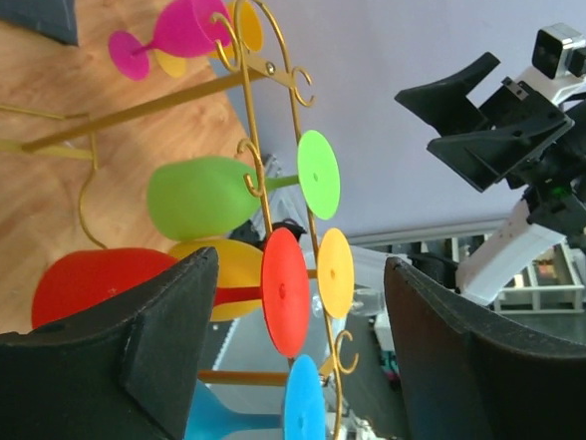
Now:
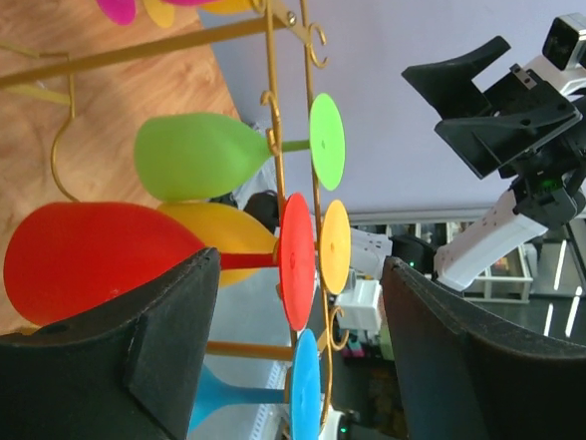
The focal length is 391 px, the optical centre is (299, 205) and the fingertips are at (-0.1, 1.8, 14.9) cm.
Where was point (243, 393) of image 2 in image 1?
[250, 419]
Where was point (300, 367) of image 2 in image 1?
[296, 392]
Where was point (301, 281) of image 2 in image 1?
[293, 310]
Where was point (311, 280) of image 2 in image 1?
[306, 308]
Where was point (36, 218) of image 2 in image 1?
[58, 267]
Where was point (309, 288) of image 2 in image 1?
[303, 316]
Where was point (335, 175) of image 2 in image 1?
[330, 204]
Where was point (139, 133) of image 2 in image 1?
[151, 179]
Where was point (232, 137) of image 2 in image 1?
[234, 177]
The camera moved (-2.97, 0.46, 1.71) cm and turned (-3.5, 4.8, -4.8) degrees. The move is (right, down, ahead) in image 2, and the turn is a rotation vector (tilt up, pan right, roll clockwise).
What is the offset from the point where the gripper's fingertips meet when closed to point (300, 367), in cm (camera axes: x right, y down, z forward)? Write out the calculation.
Same point in image 1: (296, 392)
Lens distortion: small
Corrected for the turn = (296, 392) rotated by (3.5, -4.8, 4.8) degrees = (249, 362)
Disparity in x = 249 - 300 = -51 px
Pixels from centre = 249 - 299 = -50 px
Depth = (focal length · move right - pixels from centre · move ahead) / disparity = (391 · (-2.97) - (-50) · 1.71) / (-51) = (-1161.27 - (-85.5)) / (-51) = -1075.77 / (-51) = 21.1 cm
Right of the camera = (x - centre x) · depth / focal length = (300 - 299) · 21.1 / 391 = 0.1 cm
Down from the camera = (y - centre y) · depth / focal length = (367 - 205) · 21.1 / 391 = 8.7 cm
From the fingertips = (right, down, depth) - fingertips = (0.1, 8.7, 21.1) - (-0.1, 1.8, 14.9) = (0.2, 6.9, 6.2) cm
If I closed now, would that point be between the fingertips? no
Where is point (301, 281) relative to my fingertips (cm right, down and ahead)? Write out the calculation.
Same point in image 1: (293, 310)
Lens distortion: small
Corrected for the turn = (293, 310) rotated by (3.5, -4.8, 4.8) degrees = (253, 283)
Disparity in x = 253 - 301 = -48 px
Pixels from centre = 253 - 299 = -46 px
Depth = (focal length · move right - pixels from centre · move ahead) / disparity = (391 · (-2.97) - (-46) · 1.71) / (-48) = (-1161.27 - (-78.66)) / (-48) = -1082.61 / (-48) = 22.6 cm
Right of the camera = (x - centre x) · depth / focal length = (301 - 299) · 22.6 / 391 = 0.1 cm
Down from the camera = (y - centre y) · depth / focal length = (281 - 205) · 22.6 / 391 = 4.4 cm
From the fingertips = (right, down, depth) - fingertips = (0.1, 4.4, 22.6) - (-0.1, 1.8, 14.9) = (0.2, 2.6, 7.7) cm
If I closed now, would that point be between the fingertips? no
